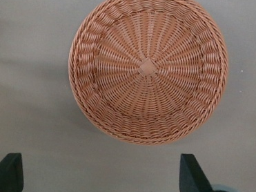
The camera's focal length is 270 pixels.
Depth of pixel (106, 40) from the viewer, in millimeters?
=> 519 mm
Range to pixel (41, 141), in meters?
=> 0.592 m
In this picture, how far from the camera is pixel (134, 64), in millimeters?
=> 531 mm
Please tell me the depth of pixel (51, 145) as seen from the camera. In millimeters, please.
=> 594 mm
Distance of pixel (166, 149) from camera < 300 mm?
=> no
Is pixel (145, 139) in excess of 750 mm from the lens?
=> no
